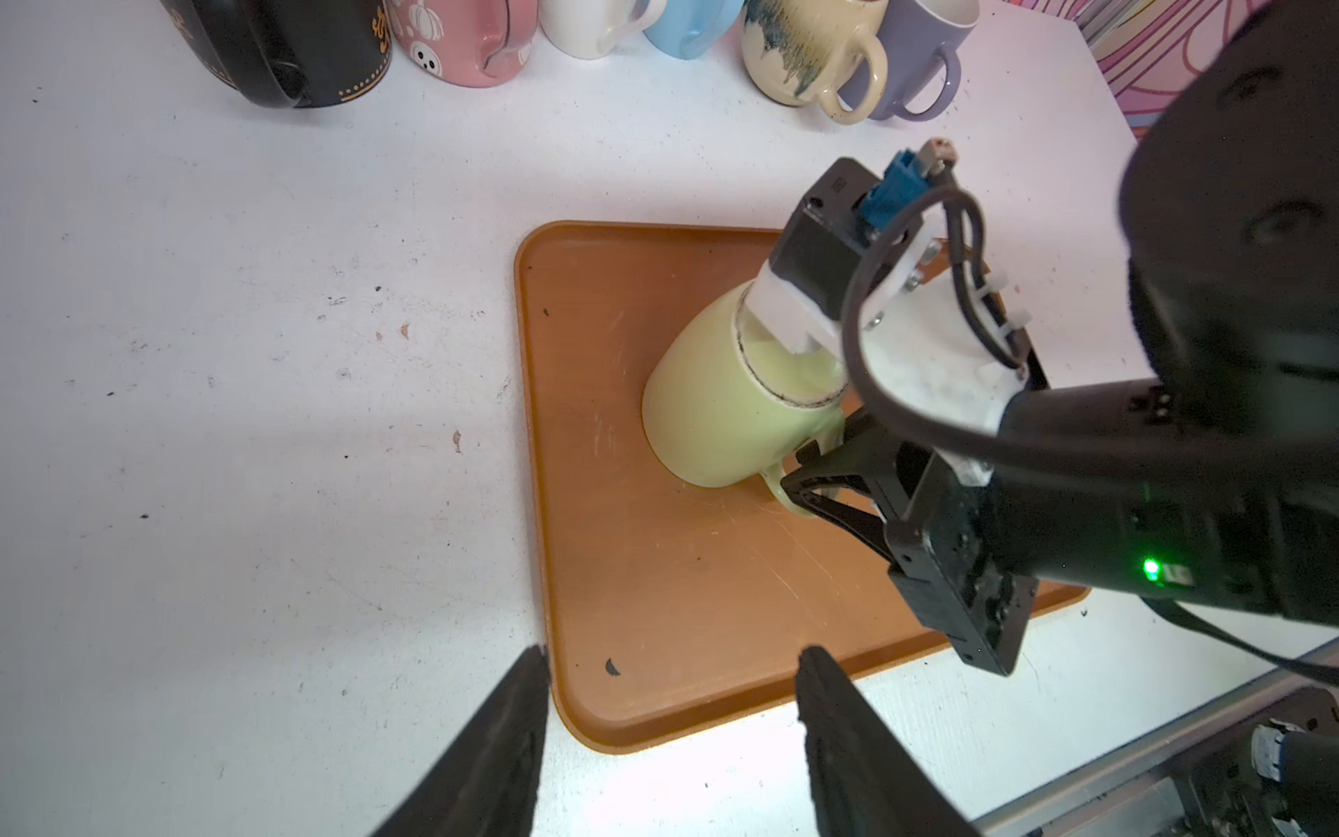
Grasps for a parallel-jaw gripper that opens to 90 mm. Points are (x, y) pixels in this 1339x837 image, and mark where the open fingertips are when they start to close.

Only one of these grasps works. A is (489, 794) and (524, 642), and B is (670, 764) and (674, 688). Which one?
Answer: B

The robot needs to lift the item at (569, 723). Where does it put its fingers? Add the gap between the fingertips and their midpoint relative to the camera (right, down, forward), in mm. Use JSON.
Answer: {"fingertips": [[679, 684], [679, 764]], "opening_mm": 32, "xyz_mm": [3, 144, 231]}

